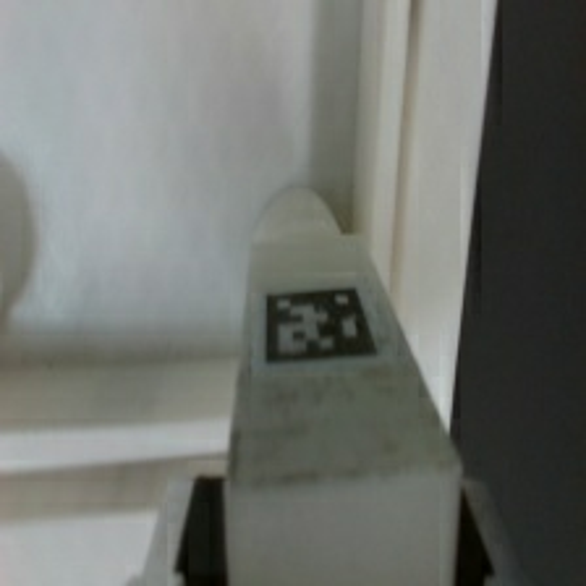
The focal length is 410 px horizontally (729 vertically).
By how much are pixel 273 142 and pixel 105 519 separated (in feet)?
0.282

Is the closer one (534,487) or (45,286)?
(45,286)

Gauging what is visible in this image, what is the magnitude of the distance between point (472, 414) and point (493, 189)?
0.171ft

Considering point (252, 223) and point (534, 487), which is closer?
point (252, 223)

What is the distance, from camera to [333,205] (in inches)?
5.70

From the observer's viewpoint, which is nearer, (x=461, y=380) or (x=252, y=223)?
(x=252, y=223)

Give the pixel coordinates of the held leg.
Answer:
(320, 367)

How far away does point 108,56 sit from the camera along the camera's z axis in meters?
0.128

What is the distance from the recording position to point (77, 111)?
0.130 m

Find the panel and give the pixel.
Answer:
(132, 158)

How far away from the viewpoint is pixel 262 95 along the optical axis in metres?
0.135

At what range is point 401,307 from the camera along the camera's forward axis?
127mm

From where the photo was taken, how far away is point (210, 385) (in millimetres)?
144

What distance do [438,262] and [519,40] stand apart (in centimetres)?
5.9

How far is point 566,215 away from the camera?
15.8cm

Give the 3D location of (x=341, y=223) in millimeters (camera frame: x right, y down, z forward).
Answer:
(16, -13, 146)

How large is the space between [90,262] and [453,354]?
120mm

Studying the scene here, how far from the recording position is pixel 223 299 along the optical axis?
0.479 feet

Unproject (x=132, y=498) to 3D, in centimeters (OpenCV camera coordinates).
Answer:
(-5.2, 3.7, 13.0)
